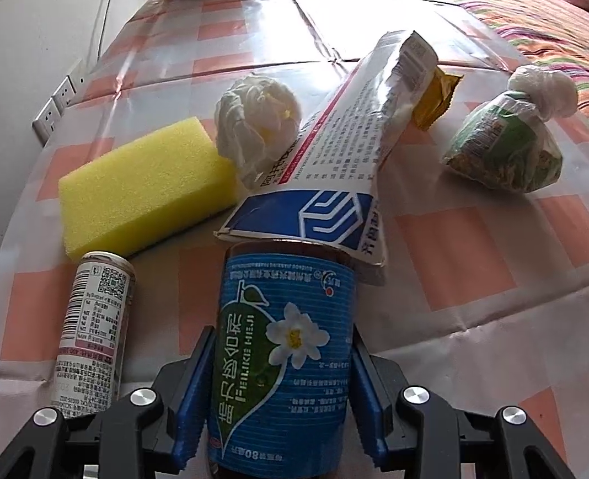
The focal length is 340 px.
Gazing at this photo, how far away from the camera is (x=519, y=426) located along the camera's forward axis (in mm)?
60

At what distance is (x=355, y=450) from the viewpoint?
0.113m

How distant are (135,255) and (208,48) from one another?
0.247 m

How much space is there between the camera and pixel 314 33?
0.319 m

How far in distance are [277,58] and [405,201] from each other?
19.3 cm

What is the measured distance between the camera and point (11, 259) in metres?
0.159

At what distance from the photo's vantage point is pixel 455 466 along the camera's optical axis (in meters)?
0.052

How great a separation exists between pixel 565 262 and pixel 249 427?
7.82 inches

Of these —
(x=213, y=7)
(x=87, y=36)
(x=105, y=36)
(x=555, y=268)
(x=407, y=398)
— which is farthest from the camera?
(x=105, y=36)

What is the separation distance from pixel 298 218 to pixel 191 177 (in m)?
0.077

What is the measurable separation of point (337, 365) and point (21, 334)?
0.543ft

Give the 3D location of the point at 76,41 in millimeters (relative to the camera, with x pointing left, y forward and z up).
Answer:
(487, 552, 455)

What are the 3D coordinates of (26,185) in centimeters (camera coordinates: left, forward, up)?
(20.3, 19.7, 4.3)

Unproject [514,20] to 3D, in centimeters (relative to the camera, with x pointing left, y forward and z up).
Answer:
(-42.2, 43.8, 41.5)

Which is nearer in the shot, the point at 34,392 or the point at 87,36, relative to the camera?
the point at 34,392

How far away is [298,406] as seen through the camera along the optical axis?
8.0 cm

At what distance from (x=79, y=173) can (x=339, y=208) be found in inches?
5.68

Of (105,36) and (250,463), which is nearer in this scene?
(250,463)

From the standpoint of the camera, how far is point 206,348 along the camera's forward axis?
0.322 ft

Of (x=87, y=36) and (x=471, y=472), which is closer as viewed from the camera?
(x=471, y=472)

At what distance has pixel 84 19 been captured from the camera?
0.570 m

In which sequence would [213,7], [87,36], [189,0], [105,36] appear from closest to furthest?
1. [213,7]
2. [189,0]
3. [87,36]
4. [105,36]

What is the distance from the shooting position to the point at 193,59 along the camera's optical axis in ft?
0.946
